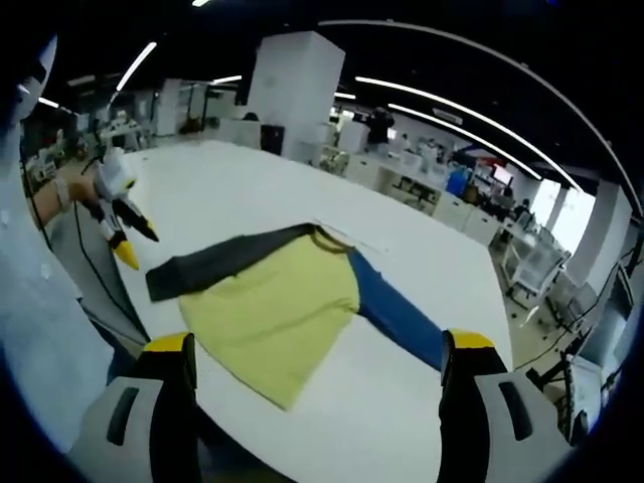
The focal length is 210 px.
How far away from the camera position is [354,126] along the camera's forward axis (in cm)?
233.0

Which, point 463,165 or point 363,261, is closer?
point 363,261

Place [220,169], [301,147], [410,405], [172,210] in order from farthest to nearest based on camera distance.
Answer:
[301,147], [220,169], [172,210], [410,405]

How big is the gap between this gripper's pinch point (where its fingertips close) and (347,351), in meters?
0.235

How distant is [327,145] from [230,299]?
2.669 metres

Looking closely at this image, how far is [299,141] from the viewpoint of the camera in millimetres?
2941

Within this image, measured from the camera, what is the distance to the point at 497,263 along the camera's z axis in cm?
251.3

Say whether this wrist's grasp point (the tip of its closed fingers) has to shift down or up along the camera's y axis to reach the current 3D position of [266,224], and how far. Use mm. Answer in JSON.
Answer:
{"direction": "up", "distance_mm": 106}

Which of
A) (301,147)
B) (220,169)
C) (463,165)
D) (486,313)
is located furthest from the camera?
(463,165)

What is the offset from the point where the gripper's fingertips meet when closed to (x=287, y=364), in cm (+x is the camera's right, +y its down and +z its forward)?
(-5.7, 12.8, 15.3)

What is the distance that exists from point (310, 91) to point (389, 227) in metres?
2.870

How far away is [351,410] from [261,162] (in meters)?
1.298

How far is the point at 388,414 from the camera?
0.747 ft

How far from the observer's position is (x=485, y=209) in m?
1.880

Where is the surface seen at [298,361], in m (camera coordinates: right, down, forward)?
(-0.029, 0.182, 0.288)

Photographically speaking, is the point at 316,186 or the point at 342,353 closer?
the point at 342,353

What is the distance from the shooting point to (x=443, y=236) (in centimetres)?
84.1

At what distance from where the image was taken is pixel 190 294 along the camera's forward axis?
33.8cm

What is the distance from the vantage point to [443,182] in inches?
82.45

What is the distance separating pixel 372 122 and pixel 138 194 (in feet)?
16.180

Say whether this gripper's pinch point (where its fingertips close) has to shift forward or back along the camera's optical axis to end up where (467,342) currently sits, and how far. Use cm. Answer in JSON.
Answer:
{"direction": "back", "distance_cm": 4.7}

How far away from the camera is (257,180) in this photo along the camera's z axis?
919 millimetres

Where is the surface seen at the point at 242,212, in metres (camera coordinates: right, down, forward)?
(-0.238, -0.093, 0.638)

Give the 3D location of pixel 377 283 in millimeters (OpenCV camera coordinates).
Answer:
(143, 97, 486)

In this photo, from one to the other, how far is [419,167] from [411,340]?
2288 mm

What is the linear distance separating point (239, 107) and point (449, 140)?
20.437 feet

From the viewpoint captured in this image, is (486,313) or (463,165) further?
(463,165)
